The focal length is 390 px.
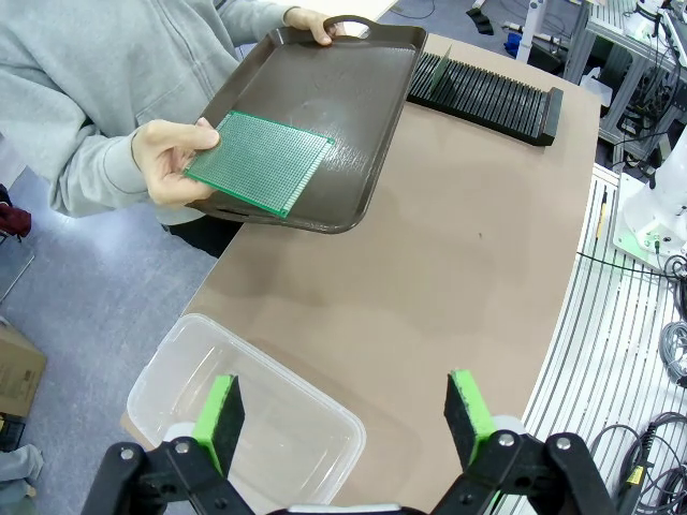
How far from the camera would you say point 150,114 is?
553 millimetres

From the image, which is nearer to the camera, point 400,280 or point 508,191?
point 400,280

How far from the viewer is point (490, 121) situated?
0.75 meters

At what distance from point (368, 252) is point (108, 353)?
4.795ft

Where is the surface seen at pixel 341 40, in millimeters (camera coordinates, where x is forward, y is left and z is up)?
(613, 3, 397)

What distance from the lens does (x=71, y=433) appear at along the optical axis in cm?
136.1

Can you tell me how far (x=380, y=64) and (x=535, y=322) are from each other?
49.4 cm

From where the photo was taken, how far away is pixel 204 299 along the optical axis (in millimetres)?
663

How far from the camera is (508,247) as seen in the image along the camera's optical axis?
25.75 inches

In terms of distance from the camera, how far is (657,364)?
0.65m

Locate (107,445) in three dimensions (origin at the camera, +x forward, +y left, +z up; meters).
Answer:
(1.344, 1.032, -0.800)

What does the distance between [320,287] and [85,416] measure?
1.51 m

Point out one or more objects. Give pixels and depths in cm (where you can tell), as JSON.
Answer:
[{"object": "board", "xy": [259, 163]}, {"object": "tray", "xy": [350, 102], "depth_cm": 53.8}]

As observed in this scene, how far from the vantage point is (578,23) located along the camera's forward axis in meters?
1.68

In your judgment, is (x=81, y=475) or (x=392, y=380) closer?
(x=392, y=380)

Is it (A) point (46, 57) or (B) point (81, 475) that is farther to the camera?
(B) point (81, 475)

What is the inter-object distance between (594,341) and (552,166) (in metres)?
0.38

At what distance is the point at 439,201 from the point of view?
0.70 m
